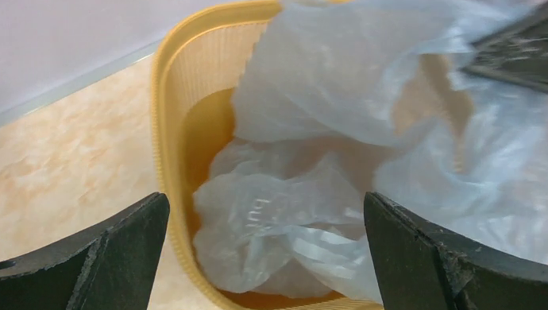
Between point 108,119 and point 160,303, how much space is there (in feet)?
0.963

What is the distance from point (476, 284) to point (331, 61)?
0.169 meters

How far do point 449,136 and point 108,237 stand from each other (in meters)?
0.182

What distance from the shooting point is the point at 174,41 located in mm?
263

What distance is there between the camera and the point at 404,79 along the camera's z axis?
0.192m

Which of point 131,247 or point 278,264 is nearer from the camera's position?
point 131,247

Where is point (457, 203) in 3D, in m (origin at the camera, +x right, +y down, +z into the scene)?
(0.102, 0.027, 0.191)

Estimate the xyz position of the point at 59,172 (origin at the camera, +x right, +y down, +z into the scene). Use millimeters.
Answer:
(-315, 26, 491)

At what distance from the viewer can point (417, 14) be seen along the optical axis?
17.6 centimetres

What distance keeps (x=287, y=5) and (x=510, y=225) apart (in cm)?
19.1

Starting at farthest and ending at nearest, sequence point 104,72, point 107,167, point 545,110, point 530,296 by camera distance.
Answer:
point 104,72
point 107,167
point 545,110
point 530,296

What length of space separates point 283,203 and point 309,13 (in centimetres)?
13.7

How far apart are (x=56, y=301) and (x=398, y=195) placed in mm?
192

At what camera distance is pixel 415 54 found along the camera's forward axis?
0.594 feet

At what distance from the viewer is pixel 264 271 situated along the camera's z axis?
0.274 metres

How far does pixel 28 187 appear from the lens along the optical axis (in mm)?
474

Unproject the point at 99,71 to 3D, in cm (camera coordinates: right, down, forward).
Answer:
(-30.0, -14.4, 57.9)

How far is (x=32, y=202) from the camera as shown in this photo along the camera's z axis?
46.7 cm

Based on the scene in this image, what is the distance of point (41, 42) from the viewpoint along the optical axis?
0.494 meters

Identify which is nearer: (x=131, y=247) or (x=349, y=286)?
(x=131, y=247)

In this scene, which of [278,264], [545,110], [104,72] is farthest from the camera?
[104,72]

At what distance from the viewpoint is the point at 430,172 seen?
0.200 metres
